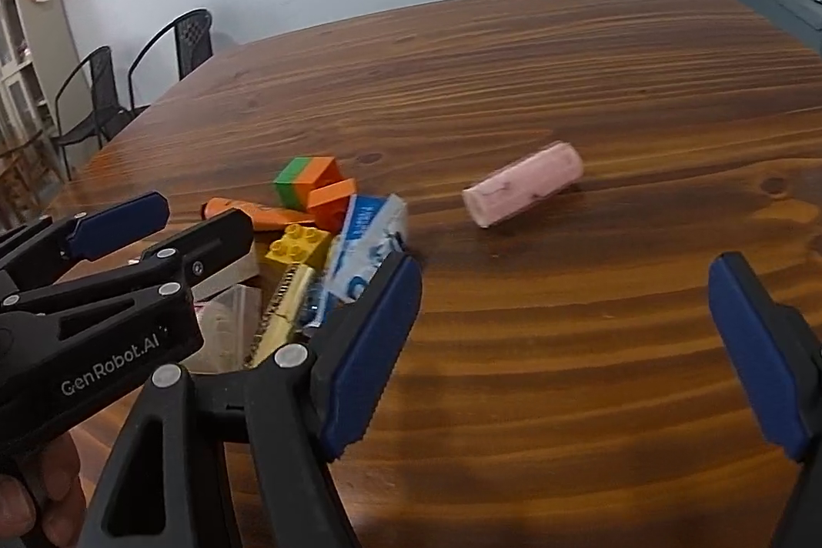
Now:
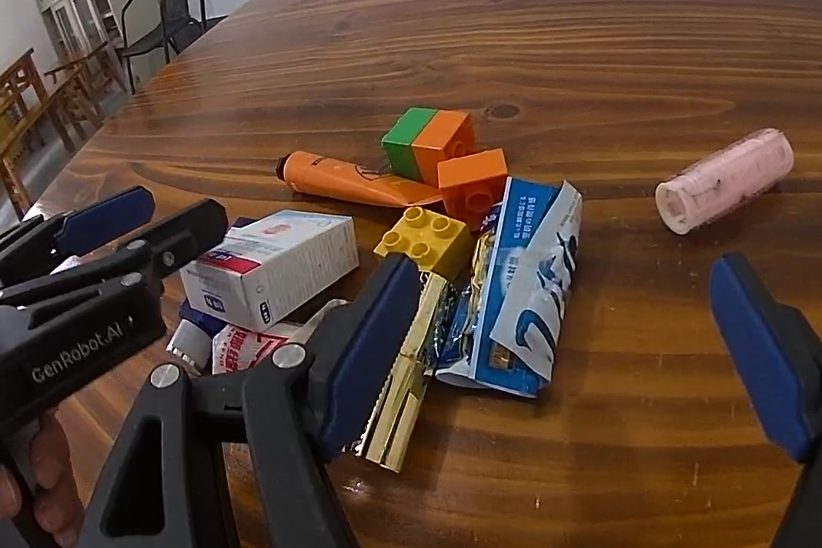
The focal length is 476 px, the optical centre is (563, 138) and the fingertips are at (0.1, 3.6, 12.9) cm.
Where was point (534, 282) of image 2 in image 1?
[365, 260]
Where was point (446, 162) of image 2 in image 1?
[315, 191]
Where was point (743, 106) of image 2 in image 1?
[561, 131]
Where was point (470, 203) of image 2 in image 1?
[333, 218]
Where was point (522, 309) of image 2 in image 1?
[352, 276]
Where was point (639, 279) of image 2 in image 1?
[454, 262]
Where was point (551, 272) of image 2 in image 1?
[378, 254]
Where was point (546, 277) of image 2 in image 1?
[374, 257]
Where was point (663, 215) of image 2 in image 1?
[473, 215]
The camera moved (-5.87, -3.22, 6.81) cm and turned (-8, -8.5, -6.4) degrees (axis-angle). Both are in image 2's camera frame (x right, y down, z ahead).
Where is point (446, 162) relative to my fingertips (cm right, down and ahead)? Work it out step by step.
In image 1: (315, 191)
Lens distortion: large, but it mostly cancels out here
With the camera's turn undone = (315, 191) rotated by (8, 8.5, 6.4) degrees = (399, 101)
Shift in y = 101 - 162 = -61 px
Pixels from centre = 101 - 138 = -37 px
Depth = (focal length * move down - pixels from centre * move ahead) / shift = (476 * (-3.22) - (-37) * 6.81) / (-61) = (-1532.72 - (-251.97)) / (-61) = -1280.75 / (-61) = 21.0 cm
Right of the camera = (x - centre x) * depth / focal length = (446 - 563) * 21.0 / 476 = -5.2 cm
Down from the camera = (y - centre y) * depth / focal length = (162 - 138) * 21.0 / 476 = 1.1 cm
Offset = (right, down, depth) - fingertips = (-5.2, 1.1, 21.0) - (0.1, 3.6, 12.9) = (-5.3, -2.5, 8.1) cm
Between the fingers? no
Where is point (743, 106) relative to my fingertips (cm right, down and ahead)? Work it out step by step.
In image 1: (561, 131)
Lens distortion: too large to triangulate
Depth by eye ~ 28.2 cm
Right of the camera ~ 11.2 cm
Down from the camera ~ -2.0 cm
Offset = (right, down, depth) - fingertips = (11.2, -2.0, 28.2) - (0.1, 3.6, 12.9) = (11.1, -5.6, 15.3) cm
Between the fingers? no
